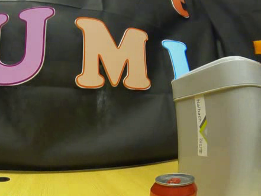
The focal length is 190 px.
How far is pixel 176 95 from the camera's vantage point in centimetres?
39.2

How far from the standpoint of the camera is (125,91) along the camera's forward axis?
68.4 centimetres

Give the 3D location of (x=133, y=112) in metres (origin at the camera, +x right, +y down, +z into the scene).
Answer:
(0.014, 0.057, 0.692)

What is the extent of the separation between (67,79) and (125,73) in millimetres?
214

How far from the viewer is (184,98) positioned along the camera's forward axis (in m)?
0.370

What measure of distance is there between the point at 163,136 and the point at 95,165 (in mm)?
295

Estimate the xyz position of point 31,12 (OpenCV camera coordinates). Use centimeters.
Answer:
(-30.6, -35.7, 53.6)

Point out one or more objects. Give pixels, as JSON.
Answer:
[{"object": "paler lid", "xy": [225, 74]}, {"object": "tall grey desktop garbage bin", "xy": [231, 137]}]

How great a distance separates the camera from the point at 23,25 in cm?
52.1

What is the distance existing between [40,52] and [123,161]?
1.716 ft

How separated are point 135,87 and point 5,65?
0.459 metres

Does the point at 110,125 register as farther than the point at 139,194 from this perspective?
Yes

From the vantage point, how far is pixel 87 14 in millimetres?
639

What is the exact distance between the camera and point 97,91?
2.076 ft

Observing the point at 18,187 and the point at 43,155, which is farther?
the point at 43,155

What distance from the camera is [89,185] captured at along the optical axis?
43.3cm

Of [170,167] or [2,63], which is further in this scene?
[170,167]

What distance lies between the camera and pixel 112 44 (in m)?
0.674
